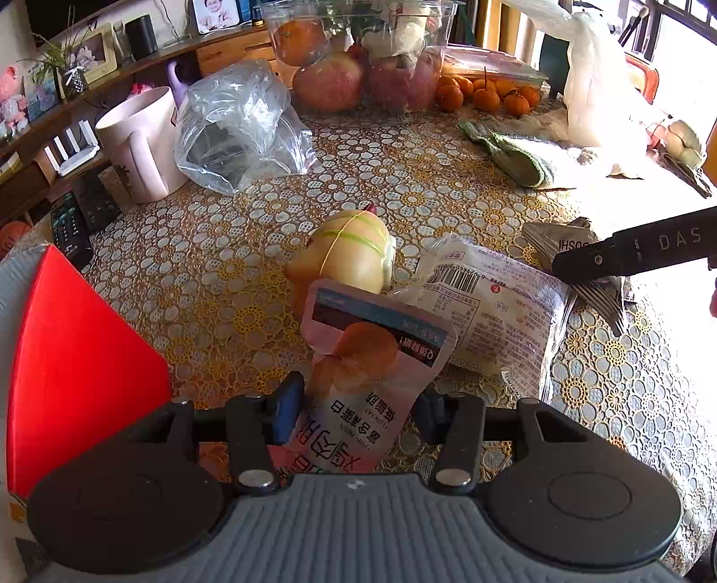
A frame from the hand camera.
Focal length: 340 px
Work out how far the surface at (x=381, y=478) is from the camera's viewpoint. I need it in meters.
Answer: 0.060 meters.
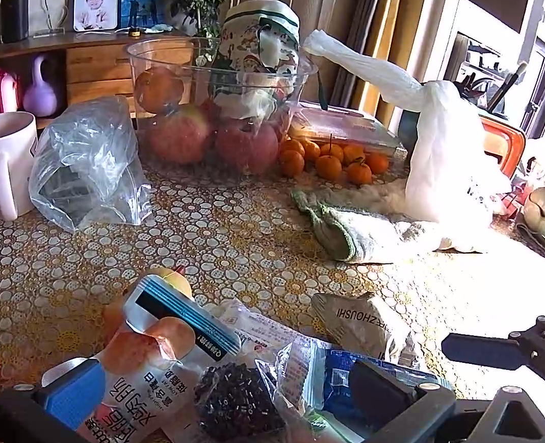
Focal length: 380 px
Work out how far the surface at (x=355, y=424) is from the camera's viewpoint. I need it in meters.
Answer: 0.179 meters.
